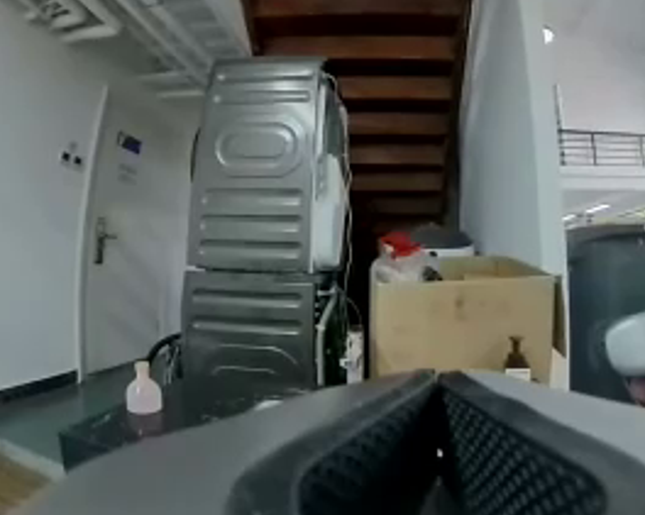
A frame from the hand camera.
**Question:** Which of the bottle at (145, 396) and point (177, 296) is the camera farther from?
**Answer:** point (177, 296)

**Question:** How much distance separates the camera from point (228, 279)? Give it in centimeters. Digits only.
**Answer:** 139

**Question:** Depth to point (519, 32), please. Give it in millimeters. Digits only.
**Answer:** 1157

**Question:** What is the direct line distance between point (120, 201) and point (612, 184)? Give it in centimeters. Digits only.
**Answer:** 637

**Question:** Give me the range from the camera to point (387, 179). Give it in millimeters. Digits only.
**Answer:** 2830

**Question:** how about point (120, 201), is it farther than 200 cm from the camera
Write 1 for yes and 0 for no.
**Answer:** 1

